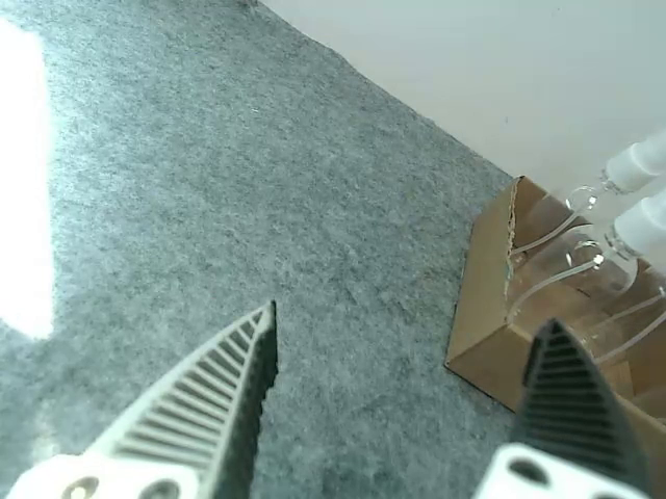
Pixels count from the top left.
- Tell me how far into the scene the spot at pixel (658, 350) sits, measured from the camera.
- 35.6 centimeters
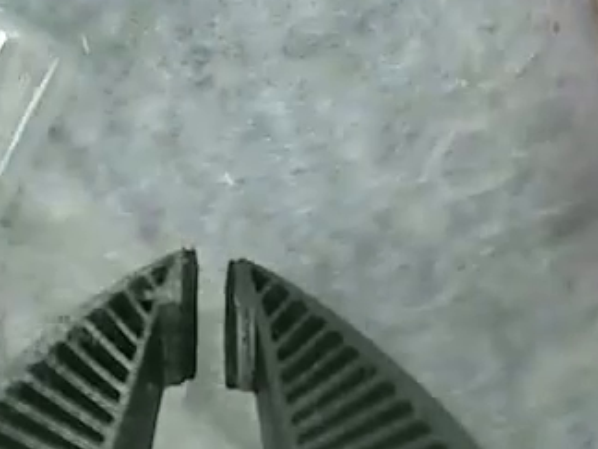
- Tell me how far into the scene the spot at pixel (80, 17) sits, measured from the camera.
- 18.0 centimeters
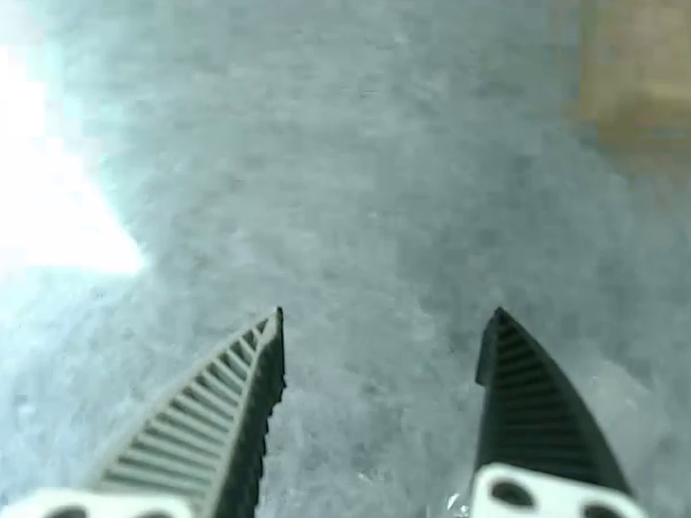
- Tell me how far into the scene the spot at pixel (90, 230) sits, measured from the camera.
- 23.8 centimeters
